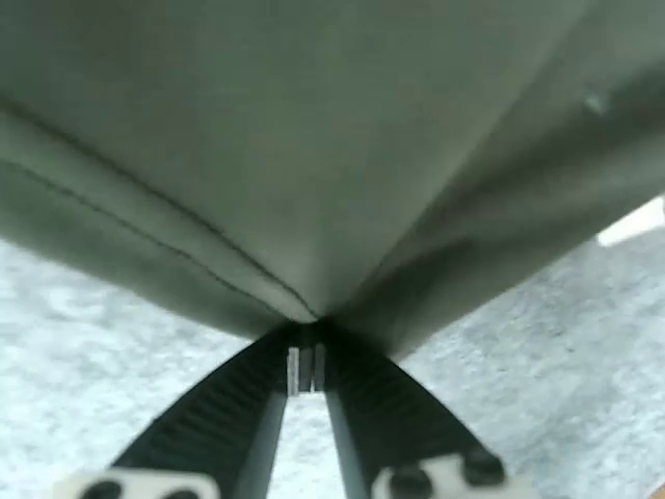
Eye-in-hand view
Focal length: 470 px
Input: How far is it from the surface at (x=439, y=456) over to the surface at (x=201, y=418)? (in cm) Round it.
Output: 5
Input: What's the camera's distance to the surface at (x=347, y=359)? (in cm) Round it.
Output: 12
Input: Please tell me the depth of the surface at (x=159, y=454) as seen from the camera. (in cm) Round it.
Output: 8
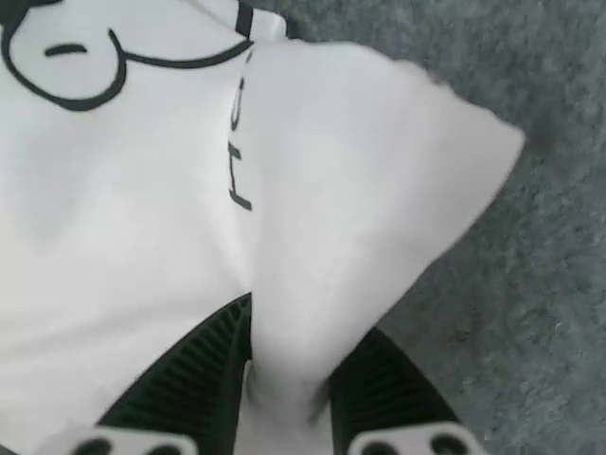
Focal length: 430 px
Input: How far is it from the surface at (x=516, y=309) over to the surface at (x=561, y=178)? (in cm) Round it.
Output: 7
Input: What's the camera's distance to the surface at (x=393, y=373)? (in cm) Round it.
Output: 9
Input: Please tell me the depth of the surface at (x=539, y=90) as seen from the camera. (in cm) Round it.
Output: 18
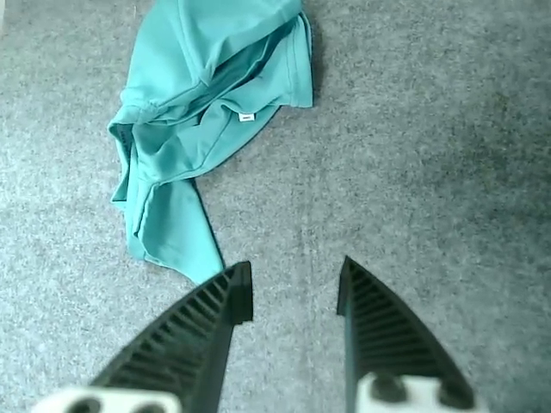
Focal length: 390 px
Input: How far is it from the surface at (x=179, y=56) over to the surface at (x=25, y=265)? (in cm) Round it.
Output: 22
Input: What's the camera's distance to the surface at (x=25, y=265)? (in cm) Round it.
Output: 33
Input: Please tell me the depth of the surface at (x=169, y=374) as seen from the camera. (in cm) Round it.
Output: 8
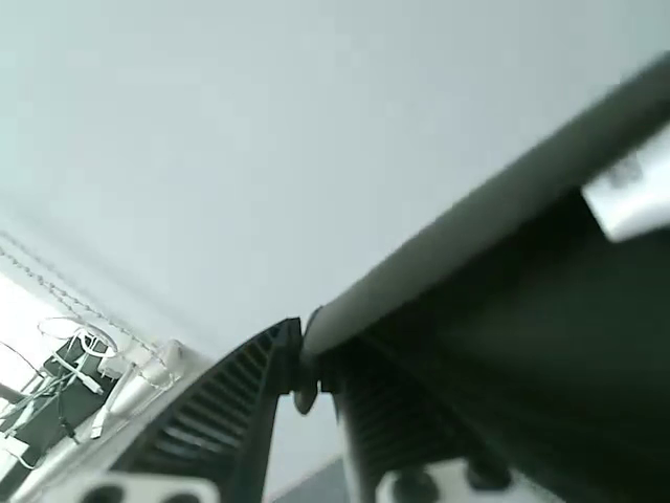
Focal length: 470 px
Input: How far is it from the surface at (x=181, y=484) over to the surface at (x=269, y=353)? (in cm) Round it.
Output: 5
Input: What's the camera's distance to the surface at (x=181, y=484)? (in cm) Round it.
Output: 7
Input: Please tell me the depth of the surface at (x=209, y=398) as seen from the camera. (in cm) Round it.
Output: 10
